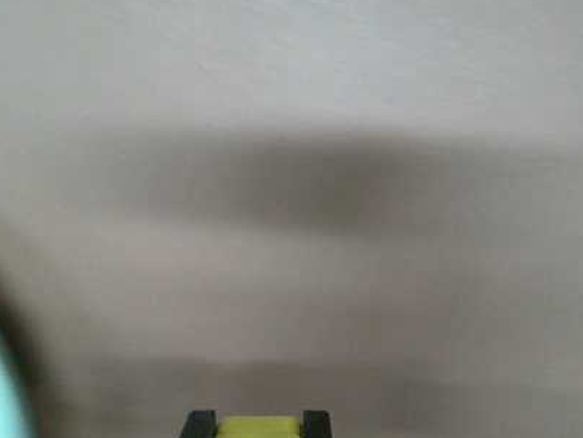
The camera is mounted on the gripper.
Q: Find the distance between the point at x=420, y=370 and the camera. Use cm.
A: 20.1
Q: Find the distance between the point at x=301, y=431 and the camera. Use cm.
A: 14.7
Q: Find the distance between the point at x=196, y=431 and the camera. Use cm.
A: 14.6
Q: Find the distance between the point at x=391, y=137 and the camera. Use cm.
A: 18.5
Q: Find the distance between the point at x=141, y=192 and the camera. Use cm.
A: 19.5
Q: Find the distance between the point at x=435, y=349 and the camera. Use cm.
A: 19.9
